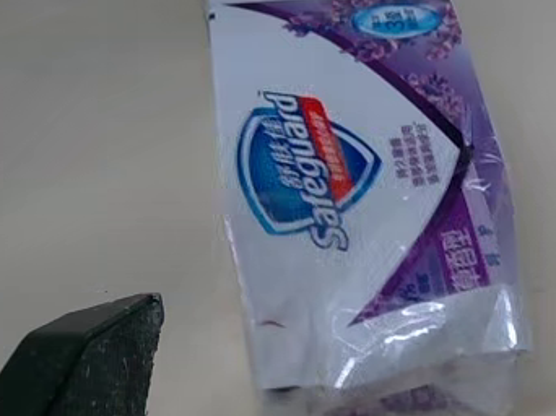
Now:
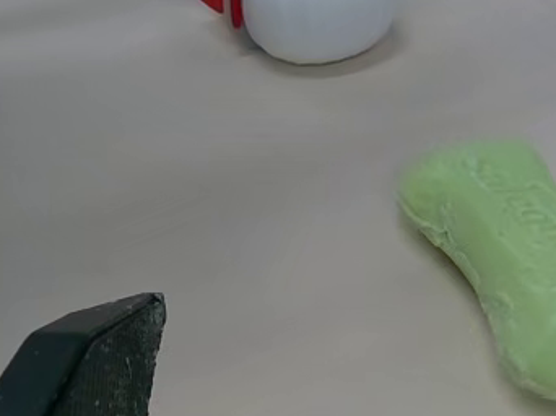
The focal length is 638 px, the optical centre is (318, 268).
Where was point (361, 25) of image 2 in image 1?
out of view
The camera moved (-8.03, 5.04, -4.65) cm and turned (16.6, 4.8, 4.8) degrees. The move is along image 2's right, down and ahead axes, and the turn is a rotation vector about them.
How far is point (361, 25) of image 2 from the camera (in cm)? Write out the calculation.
Match in image 1: out of view, so can't triangulate
Depth by eye ≈ 25.0 cm
